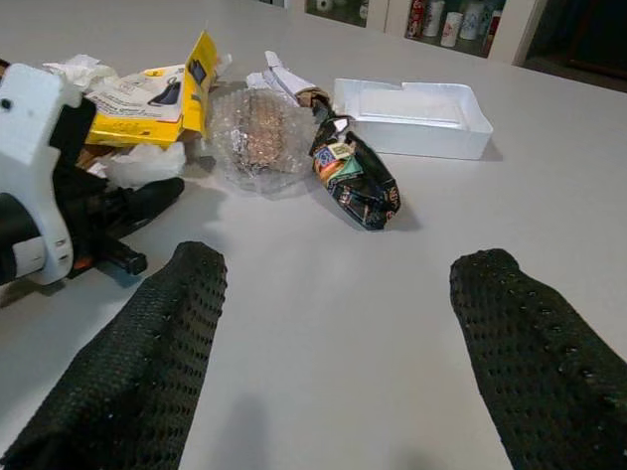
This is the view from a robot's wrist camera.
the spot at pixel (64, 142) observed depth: 20.1 centimetres
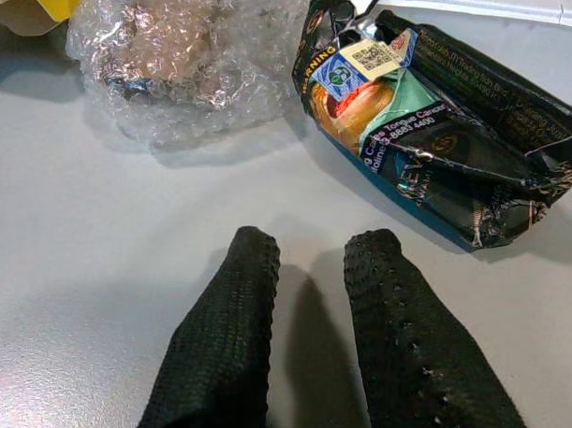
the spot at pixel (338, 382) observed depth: 8.5 centimetres
